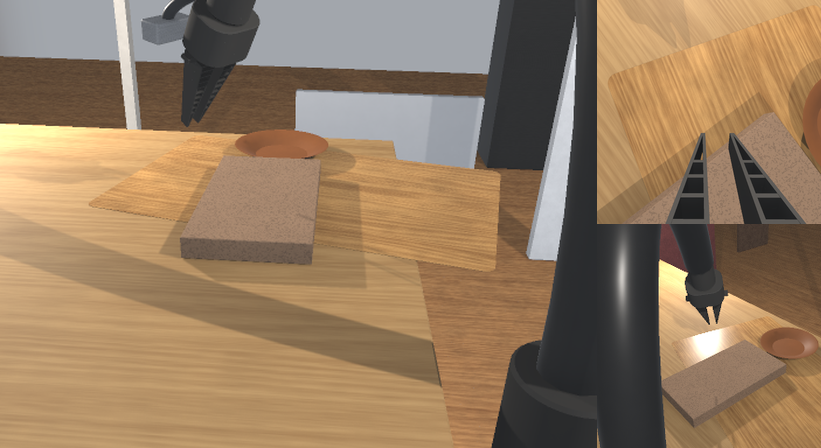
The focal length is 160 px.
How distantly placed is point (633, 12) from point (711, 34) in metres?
0.105

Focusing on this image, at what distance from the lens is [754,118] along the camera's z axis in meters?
0.207

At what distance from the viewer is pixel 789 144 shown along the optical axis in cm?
18.2

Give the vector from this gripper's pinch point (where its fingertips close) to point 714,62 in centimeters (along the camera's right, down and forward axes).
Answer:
(0.2, -8.2, 10.7)

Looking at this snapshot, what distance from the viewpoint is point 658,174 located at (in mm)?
184

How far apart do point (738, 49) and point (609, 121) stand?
0.609 feet

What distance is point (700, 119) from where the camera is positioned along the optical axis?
0.647ft

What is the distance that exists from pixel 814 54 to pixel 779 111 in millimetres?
97

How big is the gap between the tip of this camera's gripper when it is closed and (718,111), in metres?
0.103

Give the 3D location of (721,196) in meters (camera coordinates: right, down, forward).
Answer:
(0.013, 0.088, 0.166)

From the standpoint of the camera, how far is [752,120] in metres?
0.206

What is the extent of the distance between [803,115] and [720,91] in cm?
10.2

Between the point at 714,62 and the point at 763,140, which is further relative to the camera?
the point at 714,62

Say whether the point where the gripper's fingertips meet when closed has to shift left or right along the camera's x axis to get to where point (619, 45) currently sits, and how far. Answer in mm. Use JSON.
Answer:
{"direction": "left", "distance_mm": 117}

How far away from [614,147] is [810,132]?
0.766ft

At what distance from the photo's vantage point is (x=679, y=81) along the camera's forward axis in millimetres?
199

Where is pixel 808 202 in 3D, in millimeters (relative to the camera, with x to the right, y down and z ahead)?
(107, 98, 178)

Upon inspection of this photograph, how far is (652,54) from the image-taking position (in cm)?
19.8

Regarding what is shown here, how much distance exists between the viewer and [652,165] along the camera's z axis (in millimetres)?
184

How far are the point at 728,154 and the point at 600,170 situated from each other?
147 millimetres

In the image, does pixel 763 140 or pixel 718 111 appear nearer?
pixel 763 140

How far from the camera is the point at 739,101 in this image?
207mm

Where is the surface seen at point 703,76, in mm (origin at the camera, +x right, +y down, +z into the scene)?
(-7, -46, 204)
